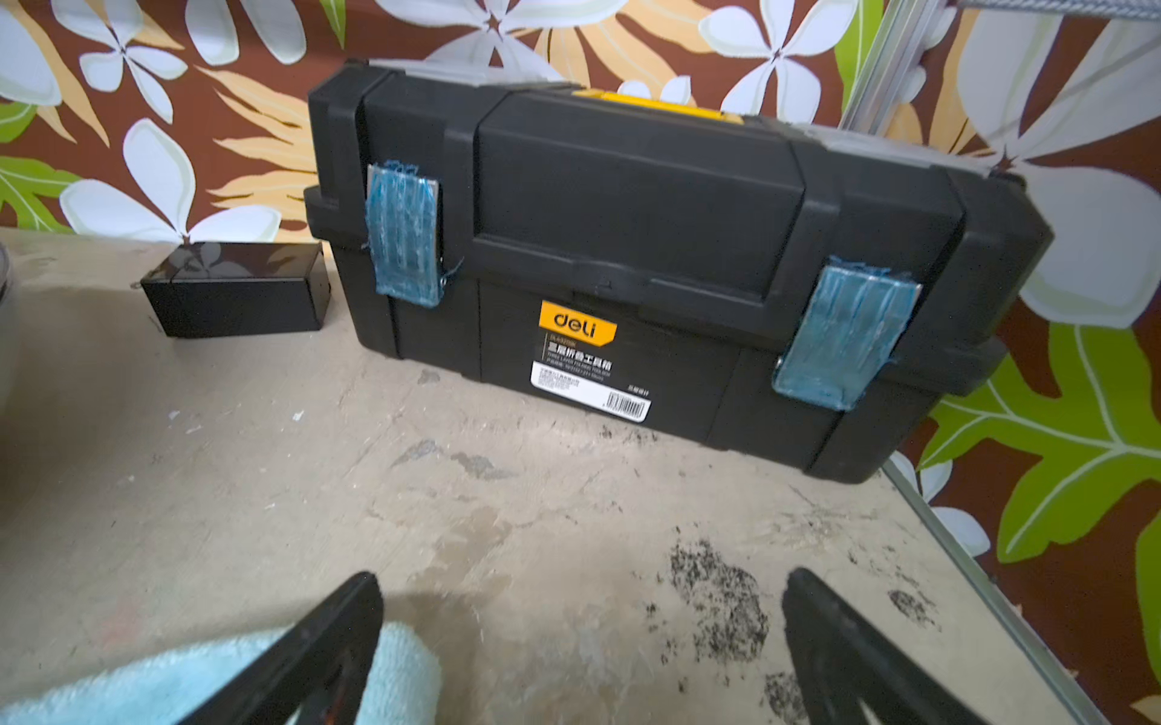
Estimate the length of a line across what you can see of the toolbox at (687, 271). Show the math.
Physical size: about 40.3 cm
Edges: (311, 187), (999, 341)
Size in pixels = sqrt((999 - 311)^2 + (341 - 187)^2) = 705 px
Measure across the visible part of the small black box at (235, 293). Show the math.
Physical size: about 7.6 cm
Edges: (233, 242), (238, 335)
Size in pixels = sqrt((238 - 233)^2 + (335 - 242)^2) = 93 px
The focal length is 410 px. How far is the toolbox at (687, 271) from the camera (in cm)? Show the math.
Distance = focal length * physical size / size in pixels = 410 * 40.3 / 705 = 23.4 cm
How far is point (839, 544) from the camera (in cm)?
24.6
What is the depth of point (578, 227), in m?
0.227
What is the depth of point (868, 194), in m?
0.192
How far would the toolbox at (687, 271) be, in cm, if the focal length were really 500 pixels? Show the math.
Distance = focal length * physical size / size in pixels = 500 * 40.3 / 705 = 28.6 cm
